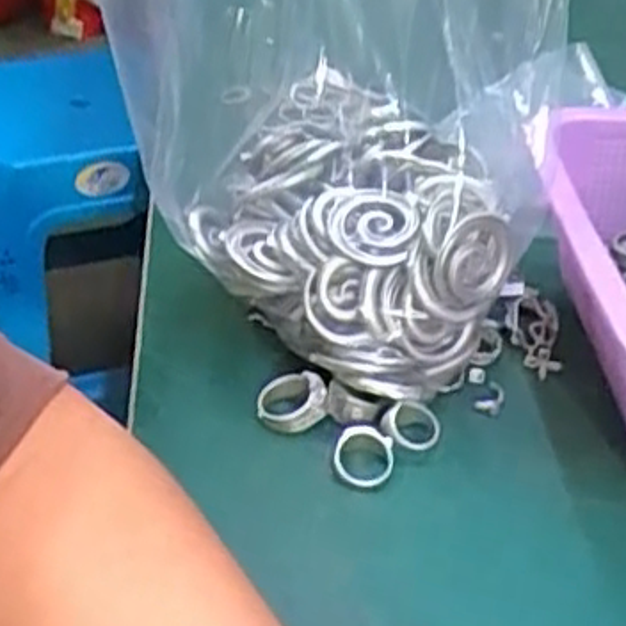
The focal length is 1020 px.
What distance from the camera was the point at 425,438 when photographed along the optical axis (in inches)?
15.91

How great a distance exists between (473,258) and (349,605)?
144mm

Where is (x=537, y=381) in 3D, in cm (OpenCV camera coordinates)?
(10.0, 3.0, 44.9)

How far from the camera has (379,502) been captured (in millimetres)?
383

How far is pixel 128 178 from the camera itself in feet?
3.769

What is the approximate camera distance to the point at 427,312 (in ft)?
1.322

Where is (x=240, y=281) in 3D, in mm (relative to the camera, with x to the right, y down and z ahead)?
(-30, -13, 431)

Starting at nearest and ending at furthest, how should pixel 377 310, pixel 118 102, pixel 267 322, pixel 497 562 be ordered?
1. pixel 497 562
2. pixel 377 310
3. pixel 267 322
4. pixel 118 102

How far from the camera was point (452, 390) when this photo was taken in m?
0.433

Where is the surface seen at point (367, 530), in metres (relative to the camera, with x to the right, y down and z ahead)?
(0.020, 0.079, 0.371)

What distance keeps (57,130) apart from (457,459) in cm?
85.0

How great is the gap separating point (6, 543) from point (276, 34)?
0.212 meters

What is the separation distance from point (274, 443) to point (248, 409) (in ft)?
0.061

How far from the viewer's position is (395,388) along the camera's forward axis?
40.5 cm

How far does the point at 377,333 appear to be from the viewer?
40.5cm

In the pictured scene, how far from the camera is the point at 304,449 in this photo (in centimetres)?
40.3

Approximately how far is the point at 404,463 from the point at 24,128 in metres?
0.881

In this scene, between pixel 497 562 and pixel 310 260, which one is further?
pixel 310 260

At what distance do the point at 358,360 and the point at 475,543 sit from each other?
8.6 centimetres

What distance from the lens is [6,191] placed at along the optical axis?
3.911 feet

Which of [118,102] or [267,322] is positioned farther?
[118,102]

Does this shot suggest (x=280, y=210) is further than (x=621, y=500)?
Yes

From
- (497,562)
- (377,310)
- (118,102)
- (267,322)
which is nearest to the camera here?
(497,562)
